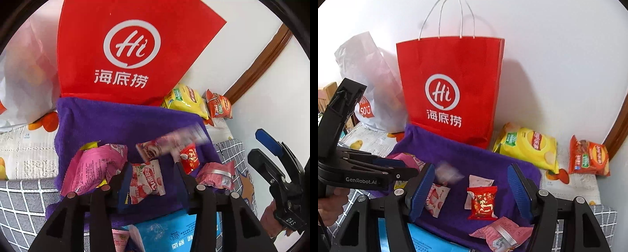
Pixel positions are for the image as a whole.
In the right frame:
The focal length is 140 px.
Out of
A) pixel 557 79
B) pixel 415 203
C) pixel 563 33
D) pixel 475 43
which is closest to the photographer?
pixel 415 203

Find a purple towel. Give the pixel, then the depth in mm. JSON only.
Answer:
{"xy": [468, 156], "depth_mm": 323}

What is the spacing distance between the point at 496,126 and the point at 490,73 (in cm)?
22.7

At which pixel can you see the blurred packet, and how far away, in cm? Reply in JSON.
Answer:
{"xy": [449, 174], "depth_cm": 29.0}

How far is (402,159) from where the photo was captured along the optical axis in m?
0.238

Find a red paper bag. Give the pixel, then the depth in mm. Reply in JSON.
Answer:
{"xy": [451, 90], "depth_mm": 269}

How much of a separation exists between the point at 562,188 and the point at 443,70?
0.394 meters

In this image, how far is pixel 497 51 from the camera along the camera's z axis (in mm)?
193

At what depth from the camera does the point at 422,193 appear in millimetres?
77

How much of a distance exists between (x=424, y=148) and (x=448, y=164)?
7.9 cm

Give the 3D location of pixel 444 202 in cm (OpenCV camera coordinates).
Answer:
(-5.6, 15.0, 23.5)

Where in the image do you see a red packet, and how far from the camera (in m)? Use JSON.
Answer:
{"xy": [483, 203], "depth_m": 0.213}

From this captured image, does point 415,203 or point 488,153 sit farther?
point 488,153

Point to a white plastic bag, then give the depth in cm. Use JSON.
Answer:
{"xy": [382, 86], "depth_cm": 29.6}

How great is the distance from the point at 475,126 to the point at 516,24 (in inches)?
10.83

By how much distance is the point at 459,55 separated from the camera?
0.217 meters

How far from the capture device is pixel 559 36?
0.235 meters

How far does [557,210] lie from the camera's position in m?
0.055

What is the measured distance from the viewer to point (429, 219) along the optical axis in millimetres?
202

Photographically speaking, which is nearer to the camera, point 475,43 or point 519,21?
point 475,43

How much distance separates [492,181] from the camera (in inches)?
10.74

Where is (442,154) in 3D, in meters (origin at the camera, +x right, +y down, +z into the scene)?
(-0.078, 0.072, 0.330)

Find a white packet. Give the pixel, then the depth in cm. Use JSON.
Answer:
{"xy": [481, 181], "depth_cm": 27.1}
